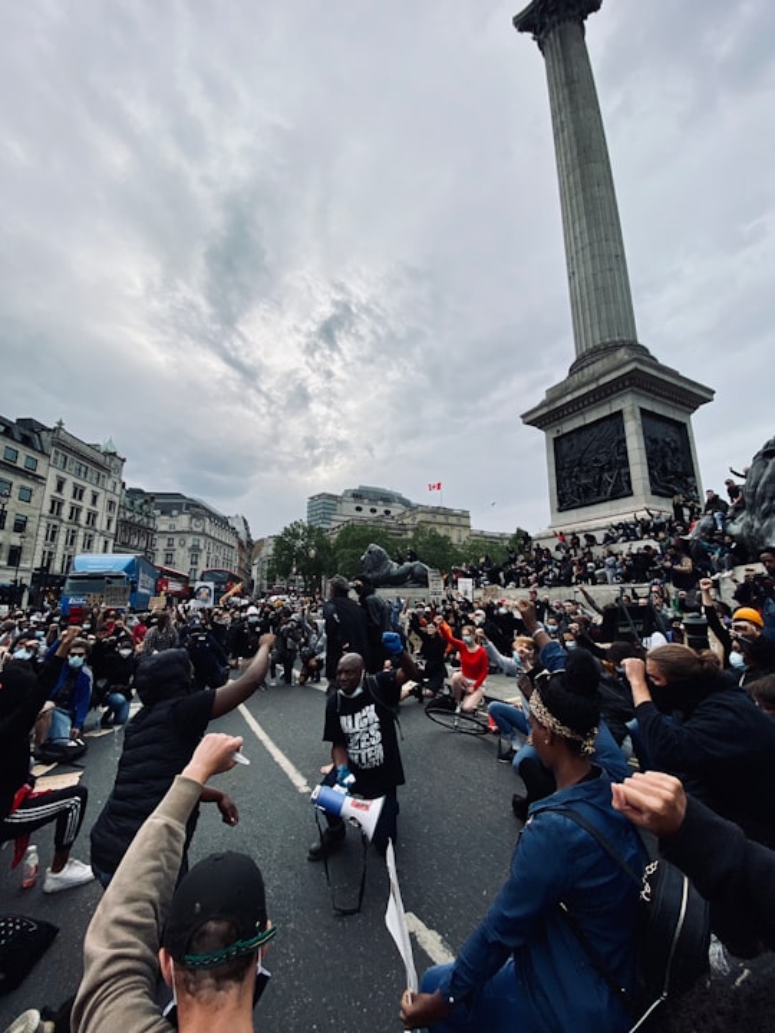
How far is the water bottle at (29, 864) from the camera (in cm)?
351.0
